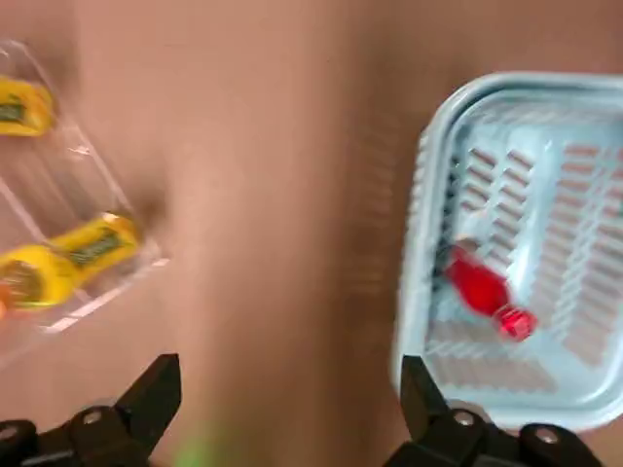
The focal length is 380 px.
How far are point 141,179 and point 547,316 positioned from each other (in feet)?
1.801

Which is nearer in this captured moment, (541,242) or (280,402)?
(541,242)

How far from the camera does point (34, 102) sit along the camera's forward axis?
17.22 inches

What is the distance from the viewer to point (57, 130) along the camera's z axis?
480 millimetres

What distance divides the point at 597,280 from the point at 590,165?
126 mm

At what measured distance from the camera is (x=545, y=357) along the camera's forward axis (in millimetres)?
443

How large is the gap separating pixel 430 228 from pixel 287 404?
40.6 centimetres

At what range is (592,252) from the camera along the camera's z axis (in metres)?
0.405

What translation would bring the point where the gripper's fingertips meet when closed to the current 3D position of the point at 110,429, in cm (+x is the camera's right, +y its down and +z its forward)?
(-4.1, -0.4, -6.5)

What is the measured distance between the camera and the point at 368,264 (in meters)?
0.521

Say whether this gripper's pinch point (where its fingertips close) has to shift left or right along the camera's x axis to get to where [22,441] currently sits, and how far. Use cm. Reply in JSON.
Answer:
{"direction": "left", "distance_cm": 6.2}

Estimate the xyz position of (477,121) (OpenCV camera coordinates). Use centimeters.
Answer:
(20.2, -14.5, 46.1)

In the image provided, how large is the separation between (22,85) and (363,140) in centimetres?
40.0

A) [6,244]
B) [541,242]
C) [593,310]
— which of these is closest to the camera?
[593,310]

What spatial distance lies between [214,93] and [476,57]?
31.7cm

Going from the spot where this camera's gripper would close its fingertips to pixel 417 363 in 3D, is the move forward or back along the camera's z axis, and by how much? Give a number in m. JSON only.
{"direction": "back", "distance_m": 0.027}

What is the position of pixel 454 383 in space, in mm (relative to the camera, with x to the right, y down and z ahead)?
(153, 158, 408)

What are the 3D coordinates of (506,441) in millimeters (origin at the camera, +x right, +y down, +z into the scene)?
(49, 51, 95)

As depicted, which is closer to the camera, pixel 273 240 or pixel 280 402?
pixel 273 240

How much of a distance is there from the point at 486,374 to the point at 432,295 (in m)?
0.123

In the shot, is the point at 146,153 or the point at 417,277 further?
the point at 146,153

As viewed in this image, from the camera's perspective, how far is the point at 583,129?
1.360ft

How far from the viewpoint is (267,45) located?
1.462 feet

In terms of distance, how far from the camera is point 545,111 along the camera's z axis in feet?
1.247

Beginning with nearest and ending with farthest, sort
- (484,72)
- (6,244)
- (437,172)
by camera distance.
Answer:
(437,172)
(484,72)
(6,244)

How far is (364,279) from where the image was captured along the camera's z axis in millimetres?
528

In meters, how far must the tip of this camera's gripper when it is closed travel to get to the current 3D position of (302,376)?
0.448
